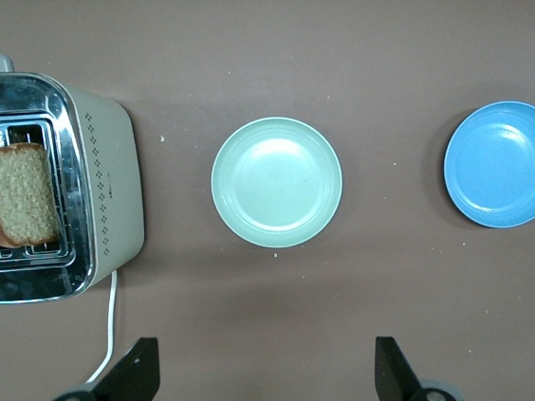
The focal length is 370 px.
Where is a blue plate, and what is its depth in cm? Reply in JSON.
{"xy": [507, 152], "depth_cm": 58.6}
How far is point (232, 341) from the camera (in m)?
0.612
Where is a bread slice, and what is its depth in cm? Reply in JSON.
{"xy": [21, 218], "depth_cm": 37.0}
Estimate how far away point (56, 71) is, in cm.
54.6
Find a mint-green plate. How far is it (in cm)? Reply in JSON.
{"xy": [276, 169], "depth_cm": 57.4}
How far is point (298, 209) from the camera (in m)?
0.582
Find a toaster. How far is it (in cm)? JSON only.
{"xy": [83, 128], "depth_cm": 40.2}
